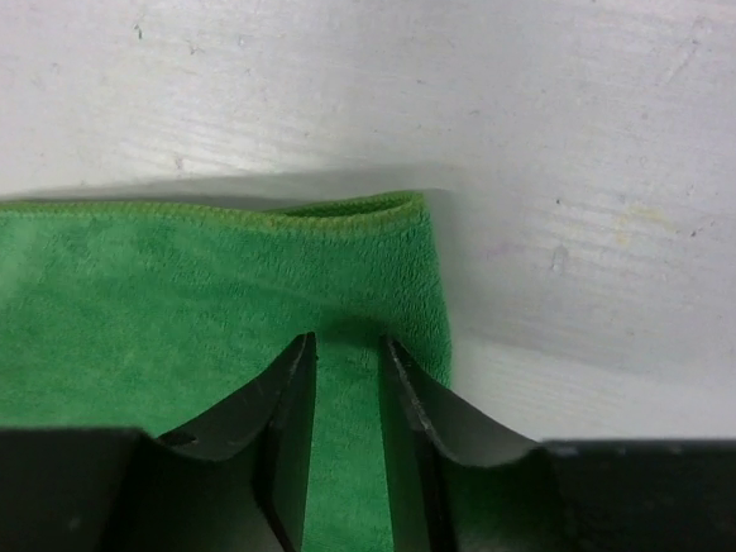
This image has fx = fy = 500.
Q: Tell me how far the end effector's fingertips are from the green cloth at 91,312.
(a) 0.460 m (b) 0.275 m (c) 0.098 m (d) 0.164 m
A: c
